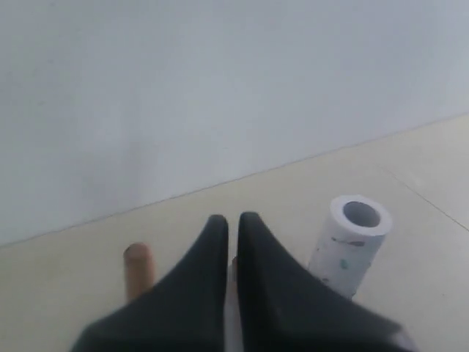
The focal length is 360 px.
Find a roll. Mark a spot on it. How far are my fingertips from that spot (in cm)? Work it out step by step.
Where the fingertips would meet: at (238, 255), depth ≈ 12.0 cm
Roll: at (359, 223), depth ≈ 51.3 cm
Forward = object depth - fingertip depth = 51.3 - 12.0 = 39.3 cm
Right of the fingertips ≈ 17.7 cm
Down from the fingertips ≈ 5.8 cm
Distance = √(forward² + right² + down²) = √(39.3² + 17.7² + 5.8²) = 43.5 cm
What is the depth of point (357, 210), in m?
0.51
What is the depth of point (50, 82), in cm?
54.2
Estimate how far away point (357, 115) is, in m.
0.99
